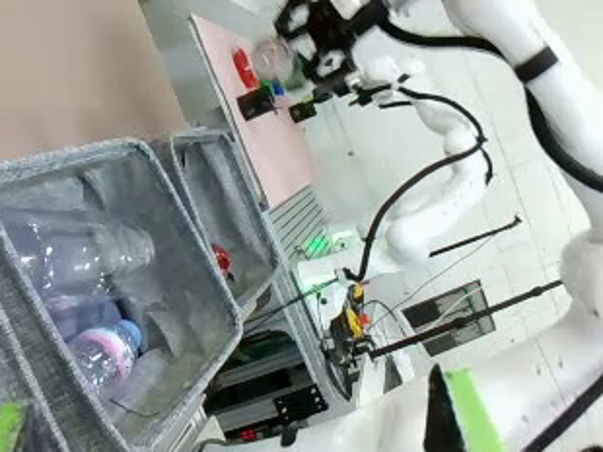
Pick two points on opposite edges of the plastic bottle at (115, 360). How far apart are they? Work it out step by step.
Physical size ≈ 4.6 cm
Edge pixels: (99, 328), (124, 378)
Size in the image = √((124 − 99)² + (378 − 328)²) = 56 px
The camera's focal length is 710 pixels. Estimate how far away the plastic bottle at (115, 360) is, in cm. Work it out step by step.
Depth = focal length × physical size / size in the image = 710 × 4.6 / 56 = 58.3 cm
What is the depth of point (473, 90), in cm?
318.8
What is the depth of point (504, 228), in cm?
316.3
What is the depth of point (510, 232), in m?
3.203
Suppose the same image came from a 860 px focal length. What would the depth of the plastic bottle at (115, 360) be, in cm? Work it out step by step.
Depth = focal length × physical size / size in the image = 860 × 4.6 / 56 = 70.6 cm
